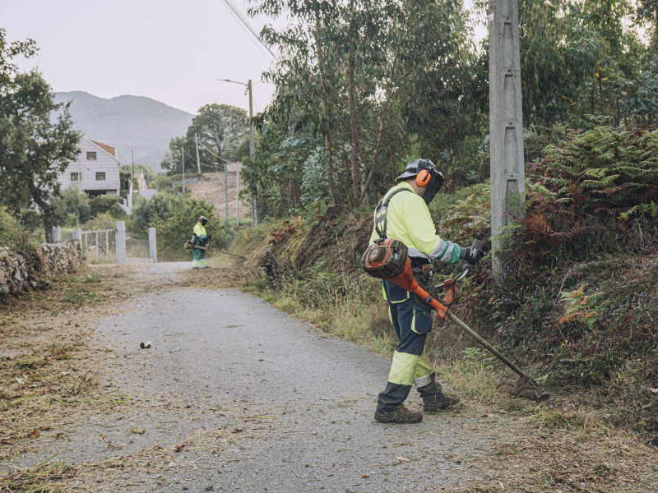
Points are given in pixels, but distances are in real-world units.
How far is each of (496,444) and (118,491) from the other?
2472 millimetres

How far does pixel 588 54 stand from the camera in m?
11.5

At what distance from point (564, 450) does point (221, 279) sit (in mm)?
15275

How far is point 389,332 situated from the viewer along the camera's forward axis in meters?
8.46

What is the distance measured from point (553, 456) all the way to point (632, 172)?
12.5ft

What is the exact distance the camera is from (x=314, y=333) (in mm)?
9553

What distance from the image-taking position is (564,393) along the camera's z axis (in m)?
5.20

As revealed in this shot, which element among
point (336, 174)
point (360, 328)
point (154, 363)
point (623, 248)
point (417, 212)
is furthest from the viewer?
point (336, 174)

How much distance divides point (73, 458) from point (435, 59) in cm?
1134

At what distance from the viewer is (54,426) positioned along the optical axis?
5.06m

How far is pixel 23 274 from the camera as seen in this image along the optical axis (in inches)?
561

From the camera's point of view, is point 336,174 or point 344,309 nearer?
point 344,309

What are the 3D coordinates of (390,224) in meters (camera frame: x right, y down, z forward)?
(0.50, -0.18, 5.06)

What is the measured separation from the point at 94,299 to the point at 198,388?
8843 mm

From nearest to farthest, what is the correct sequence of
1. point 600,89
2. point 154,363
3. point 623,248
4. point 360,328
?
point 623,248, point 154,363, point 360,328, point 600,89

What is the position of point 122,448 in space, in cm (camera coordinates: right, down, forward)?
(-150, 146, 447)

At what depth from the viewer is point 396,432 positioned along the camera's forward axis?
469 cm

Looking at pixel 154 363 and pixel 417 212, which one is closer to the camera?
pixel 417 212

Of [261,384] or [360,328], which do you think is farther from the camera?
[360,328]

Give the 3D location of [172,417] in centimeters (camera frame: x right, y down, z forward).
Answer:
(-133, 146, 524)

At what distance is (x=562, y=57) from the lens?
36.9 feet

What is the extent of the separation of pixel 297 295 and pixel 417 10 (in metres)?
6.54

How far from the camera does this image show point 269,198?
26721mm
